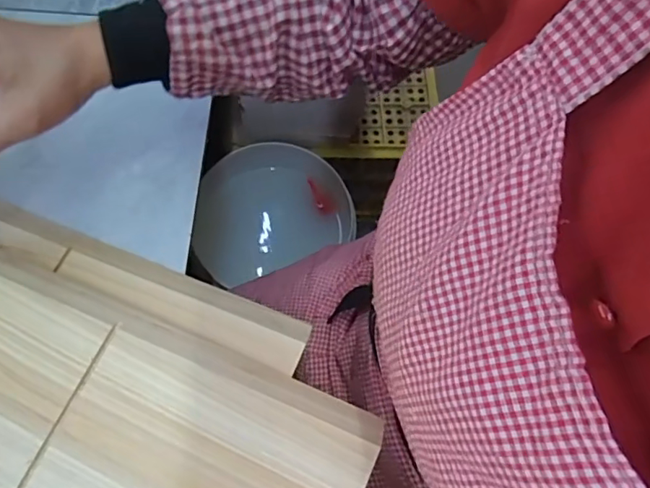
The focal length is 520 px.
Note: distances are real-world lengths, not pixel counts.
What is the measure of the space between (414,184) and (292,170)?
0.639m

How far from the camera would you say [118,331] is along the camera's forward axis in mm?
362

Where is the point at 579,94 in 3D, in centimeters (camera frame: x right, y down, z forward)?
(9.1, -5.5, 19.3)

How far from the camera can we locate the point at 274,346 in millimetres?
392

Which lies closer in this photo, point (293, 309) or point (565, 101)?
point (565, 101)

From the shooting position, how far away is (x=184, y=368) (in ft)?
1.195

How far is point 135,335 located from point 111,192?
14.5 centimetres

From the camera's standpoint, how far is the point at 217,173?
0.855 m

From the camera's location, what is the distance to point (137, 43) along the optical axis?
0.326 m

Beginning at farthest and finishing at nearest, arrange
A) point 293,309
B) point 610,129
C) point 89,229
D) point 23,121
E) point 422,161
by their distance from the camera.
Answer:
point 293,309 > point 89,229 > point 23,121 > point 422,161 > point 610,129

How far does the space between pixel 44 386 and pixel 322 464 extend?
197 millimetres

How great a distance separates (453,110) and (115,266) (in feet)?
0.952

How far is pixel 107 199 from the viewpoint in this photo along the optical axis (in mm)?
440

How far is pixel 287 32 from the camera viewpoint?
1.121 feet

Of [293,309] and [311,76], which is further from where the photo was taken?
[293,309]

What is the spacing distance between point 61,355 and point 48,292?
0.049 m

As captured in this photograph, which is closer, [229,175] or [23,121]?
[23,121]

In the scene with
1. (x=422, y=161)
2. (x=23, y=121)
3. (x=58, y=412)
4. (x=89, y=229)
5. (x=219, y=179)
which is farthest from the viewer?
(x=219, y=179)

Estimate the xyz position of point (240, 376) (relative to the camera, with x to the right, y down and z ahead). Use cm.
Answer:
(-6.1, 9.3, 37.1)

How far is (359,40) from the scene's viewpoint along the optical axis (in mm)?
352

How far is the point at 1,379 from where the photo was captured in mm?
346

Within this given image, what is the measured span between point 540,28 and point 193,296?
0.990 feet

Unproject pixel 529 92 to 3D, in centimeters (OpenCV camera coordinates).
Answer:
(8.0, -6.1, 20.9)
